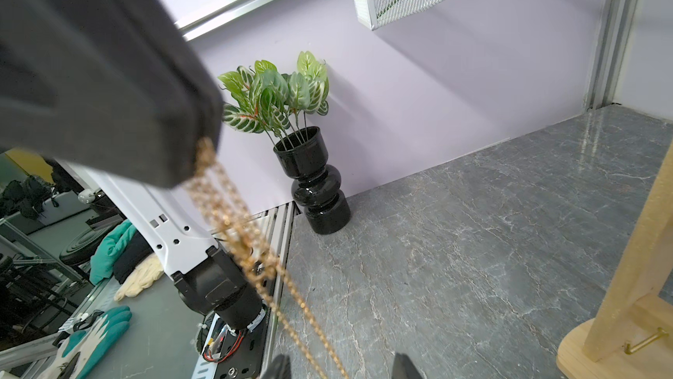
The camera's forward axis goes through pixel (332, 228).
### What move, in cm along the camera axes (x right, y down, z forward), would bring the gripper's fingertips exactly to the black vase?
(-5.9, -15.7, 34.9)

